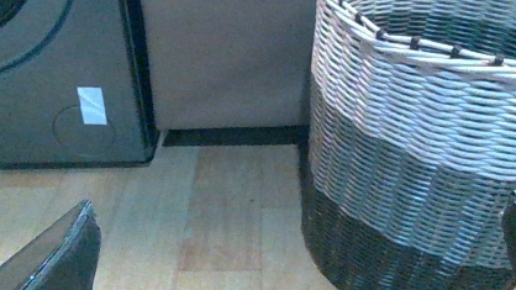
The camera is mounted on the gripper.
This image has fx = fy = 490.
In this wrist-cam shot, is the white wicker basket near (436,77) on the left or the right side of the fingers? Answer: right
Along the approach direction, how far must the gripper still advance to reach the white wicker basket near (436,77)? Answer: 32.6 centimeters
